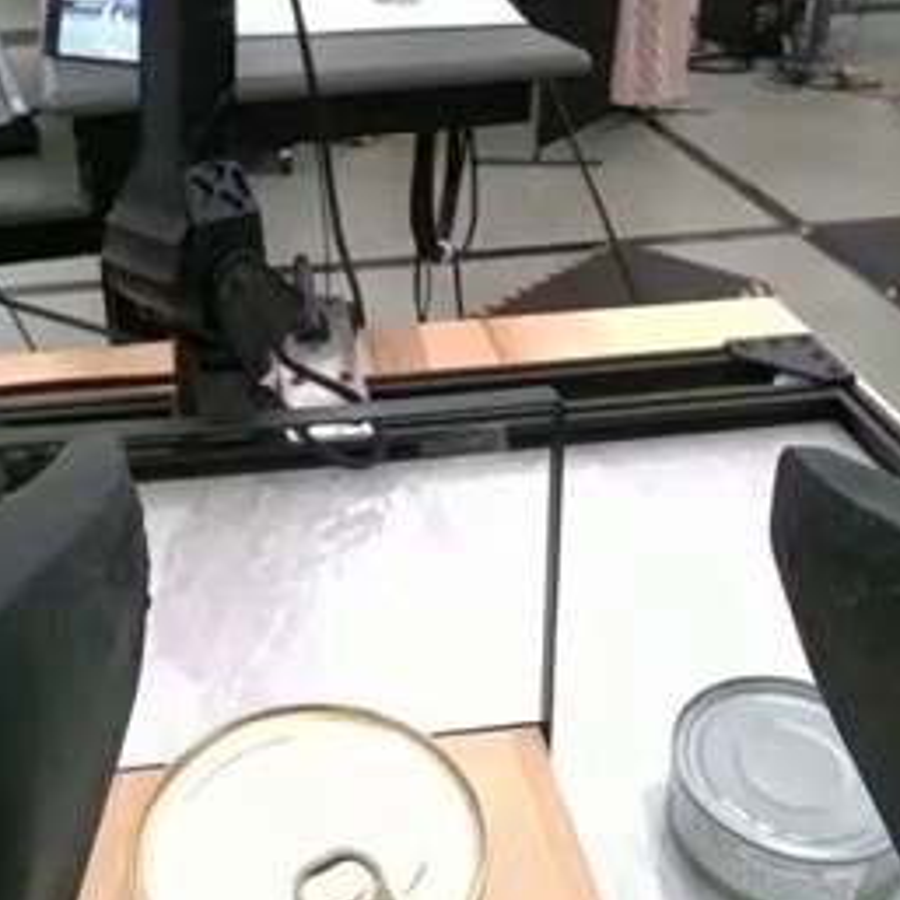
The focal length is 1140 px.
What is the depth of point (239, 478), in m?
0.650
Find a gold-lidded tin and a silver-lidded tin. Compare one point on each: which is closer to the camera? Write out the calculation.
Gold-lidded tin: pixel (309, 789), depth ≈ 28.4 cm
Silver-lidded tin: pixel (779, 824), depth ≈ 38.8 cm
Compare the depths: 28.4 < 38.8
Closer: gold-lidded tin
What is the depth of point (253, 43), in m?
1.000
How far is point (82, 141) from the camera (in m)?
0.905
